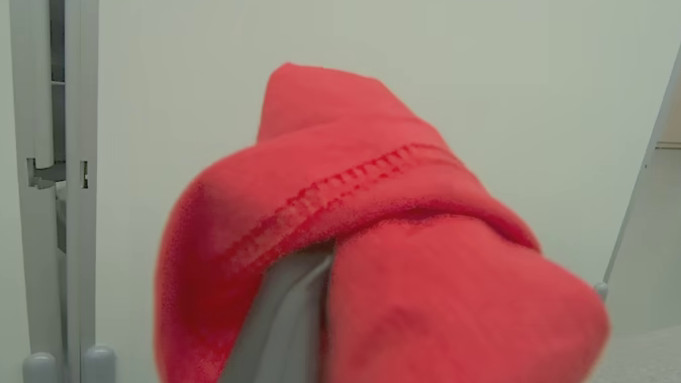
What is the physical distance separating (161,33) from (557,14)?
23.86 inches

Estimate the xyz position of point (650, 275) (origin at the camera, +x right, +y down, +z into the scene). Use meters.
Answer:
(1.090, 0.292, 1.807)

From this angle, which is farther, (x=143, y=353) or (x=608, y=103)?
(x=608, y=103)

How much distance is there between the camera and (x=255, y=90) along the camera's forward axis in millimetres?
633

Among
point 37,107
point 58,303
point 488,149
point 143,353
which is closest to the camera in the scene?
point 37,107

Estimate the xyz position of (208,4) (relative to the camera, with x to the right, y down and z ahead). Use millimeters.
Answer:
(-158, -224, 568)

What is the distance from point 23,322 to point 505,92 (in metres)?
0.767

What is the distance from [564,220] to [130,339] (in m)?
0.781

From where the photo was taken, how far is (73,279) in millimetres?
640

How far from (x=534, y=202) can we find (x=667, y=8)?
422mm

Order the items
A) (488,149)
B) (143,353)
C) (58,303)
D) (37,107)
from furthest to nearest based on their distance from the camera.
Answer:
(488,149) > (143,353) > (58,303) > (37,107)

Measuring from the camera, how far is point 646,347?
24.88 inches

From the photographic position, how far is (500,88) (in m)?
0.787

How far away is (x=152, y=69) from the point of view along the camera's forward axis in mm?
573

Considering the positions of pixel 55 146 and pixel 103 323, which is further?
pixel 103 323

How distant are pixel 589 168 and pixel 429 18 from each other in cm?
46.7

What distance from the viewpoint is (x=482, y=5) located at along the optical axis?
71.7cm

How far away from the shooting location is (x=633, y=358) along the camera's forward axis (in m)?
0.605

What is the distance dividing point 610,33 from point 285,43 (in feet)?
1.905

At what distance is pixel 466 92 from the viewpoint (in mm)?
765

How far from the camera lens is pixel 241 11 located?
0.586 meters

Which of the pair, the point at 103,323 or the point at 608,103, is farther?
the point at 608,103

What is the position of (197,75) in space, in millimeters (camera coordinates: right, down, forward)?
(-177, -144, 596)
